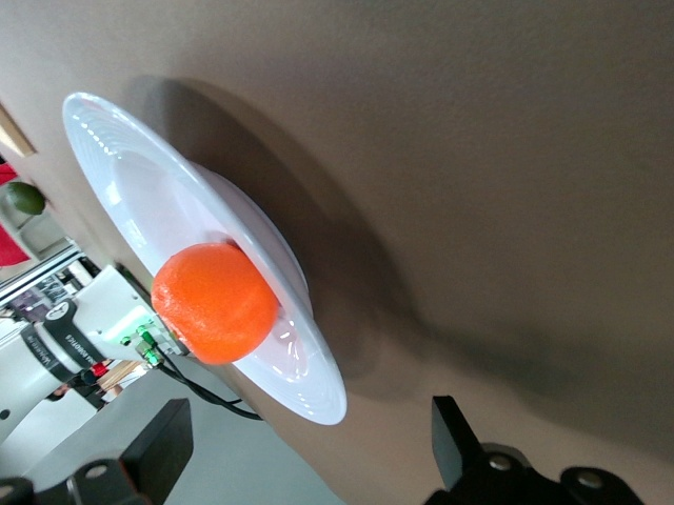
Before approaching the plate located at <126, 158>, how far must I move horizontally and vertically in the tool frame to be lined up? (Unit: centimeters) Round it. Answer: 10 centimeters to the left / 10 centimeters up
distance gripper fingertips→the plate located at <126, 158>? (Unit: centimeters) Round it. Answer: roughly 16 centimeters
